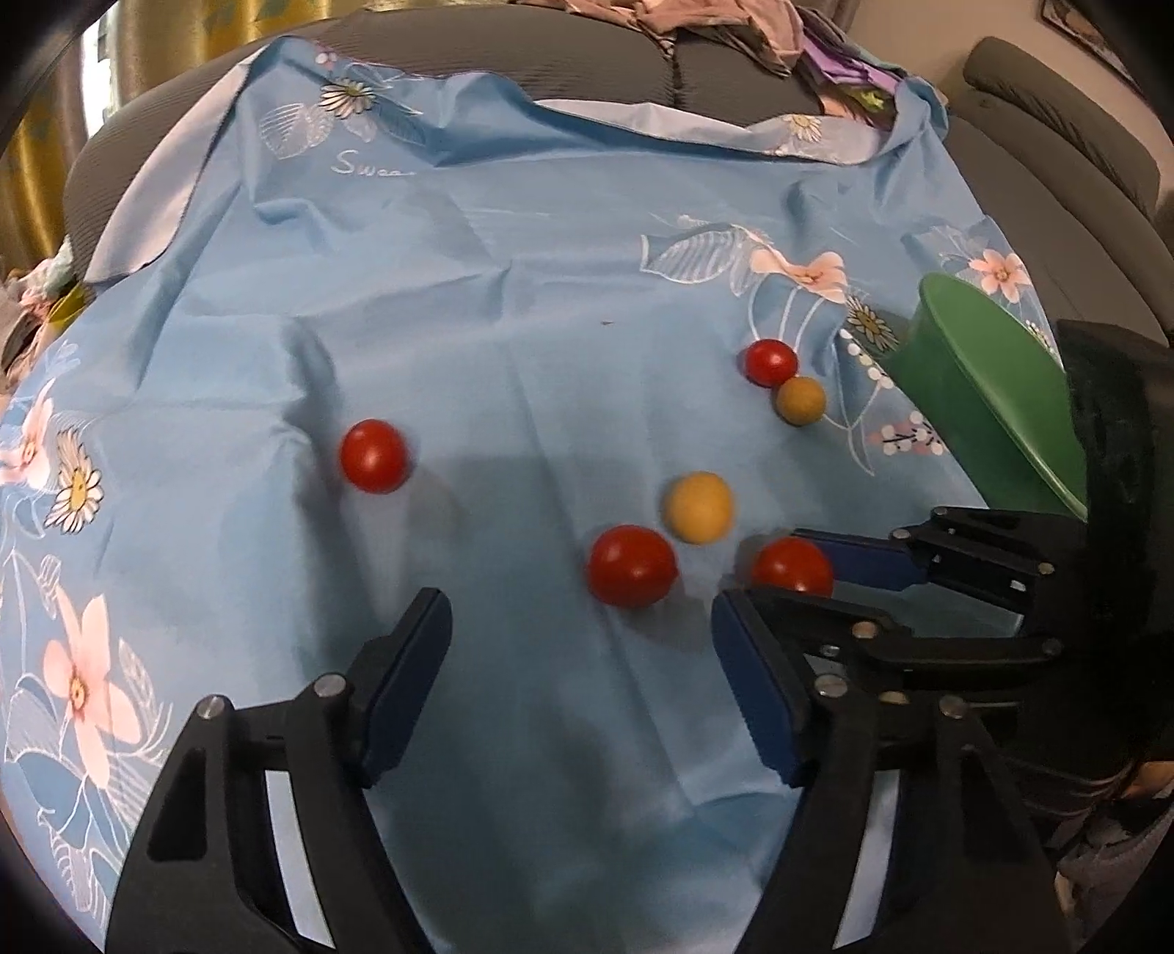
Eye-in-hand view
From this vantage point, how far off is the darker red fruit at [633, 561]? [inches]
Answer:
Somewhere near 5.5 in.
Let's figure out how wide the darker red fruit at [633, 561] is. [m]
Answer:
0.029 m or so.
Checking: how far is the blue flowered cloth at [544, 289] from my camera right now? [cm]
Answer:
About 21.9 cm from the camera.
